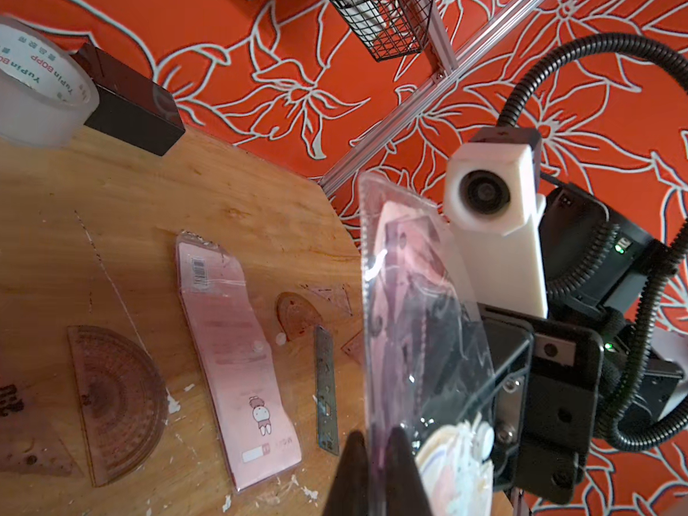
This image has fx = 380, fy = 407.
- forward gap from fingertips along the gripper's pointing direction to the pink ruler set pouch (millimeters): 222
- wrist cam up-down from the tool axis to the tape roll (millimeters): 55 up
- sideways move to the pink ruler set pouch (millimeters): 139 to the left
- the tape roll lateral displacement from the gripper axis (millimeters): 278 to the left
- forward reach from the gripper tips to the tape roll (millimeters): 243
